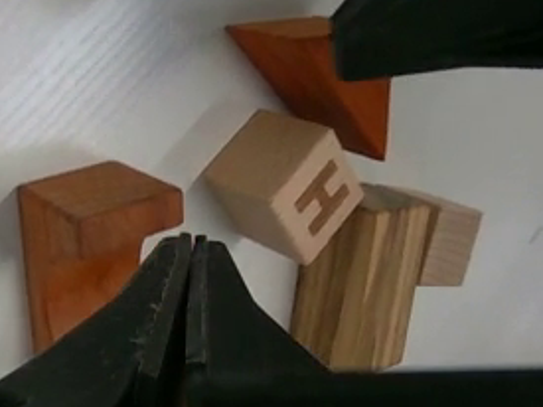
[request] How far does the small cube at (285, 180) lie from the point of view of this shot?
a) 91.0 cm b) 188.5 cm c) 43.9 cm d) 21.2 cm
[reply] d
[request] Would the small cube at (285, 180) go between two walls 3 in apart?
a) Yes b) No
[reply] a
